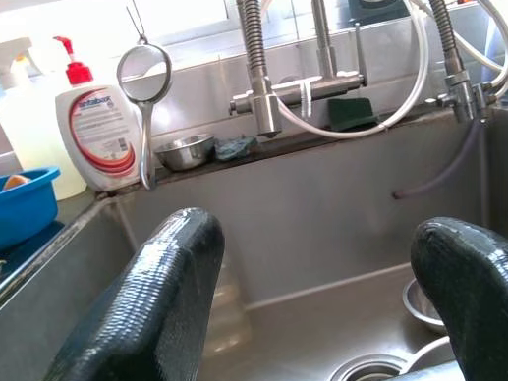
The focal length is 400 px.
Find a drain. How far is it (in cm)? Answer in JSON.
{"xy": [364, 370], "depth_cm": 45.0}
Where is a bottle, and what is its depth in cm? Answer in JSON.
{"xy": [97, 118], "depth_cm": 48.9}
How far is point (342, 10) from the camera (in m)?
0.605
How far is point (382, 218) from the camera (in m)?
0.582
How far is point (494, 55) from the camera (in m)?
0.560
